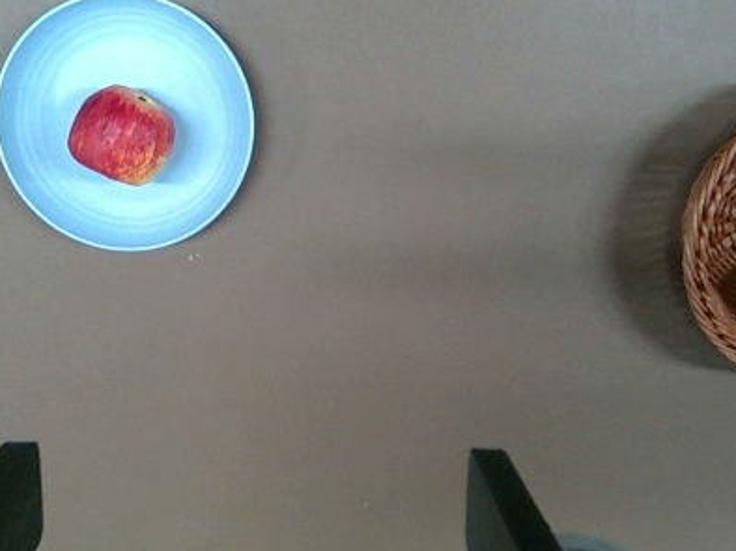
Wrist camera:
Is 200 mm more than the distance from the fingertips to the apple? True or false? False.
